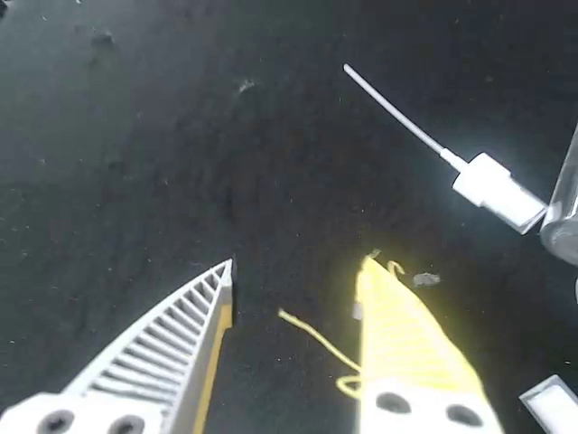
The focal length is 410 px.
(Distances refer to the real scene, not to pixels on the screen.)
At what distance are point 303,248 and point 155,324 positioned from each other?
14.9cm

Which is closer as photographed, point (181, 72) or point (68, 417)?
point (68, 417)

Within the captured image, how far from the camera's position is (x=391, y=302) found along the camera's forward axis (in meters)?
0.11

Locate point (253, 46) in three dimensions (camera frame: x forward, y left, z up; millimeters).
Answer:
(340, 20, 135)

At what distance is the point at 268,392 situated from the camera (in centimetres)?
20.8

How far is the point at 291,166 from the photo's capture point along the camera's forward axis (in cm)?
27.0

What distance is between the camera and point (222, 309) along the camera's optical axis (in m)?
0.11

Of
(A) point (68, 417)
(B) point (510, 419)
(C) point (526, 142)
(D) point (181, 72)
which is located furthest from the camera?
(D) point (181, 72)

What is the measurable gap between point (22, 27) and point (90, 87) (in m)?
0.18

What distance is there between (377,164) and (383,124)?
31 mm

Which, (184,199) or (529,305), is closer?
(529,305)

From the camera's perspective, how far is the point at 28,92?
1.352 feet

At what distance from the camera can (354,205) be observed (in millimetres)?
243

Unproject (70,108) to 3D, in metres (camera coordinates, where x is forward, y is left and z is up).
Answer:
(0.378, 0.190, 0.094)

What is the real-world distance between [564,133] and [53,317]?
0.33 metres

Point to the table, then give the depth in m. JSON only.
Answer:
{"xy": [136, 136], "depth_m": 0.331}

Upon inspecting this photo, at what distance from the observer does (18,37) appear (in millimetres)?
470

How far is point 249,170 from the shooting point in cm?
27.9
